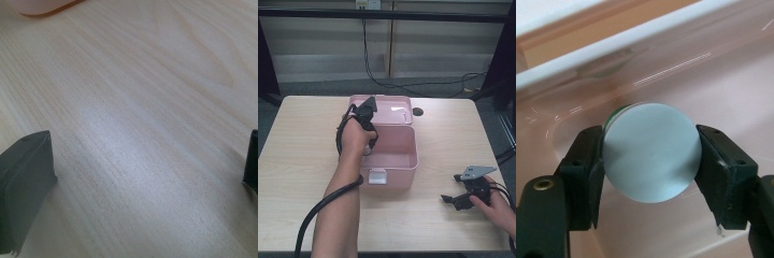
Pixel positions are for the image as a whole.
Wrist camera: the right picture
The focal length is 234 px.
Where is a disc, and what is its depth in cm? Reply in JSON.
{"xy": [649, 154], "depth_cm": 8.4}
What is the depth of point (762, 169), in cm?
18.9
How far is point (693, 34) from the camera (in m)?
0.17
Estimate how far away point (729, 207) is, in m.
0.07
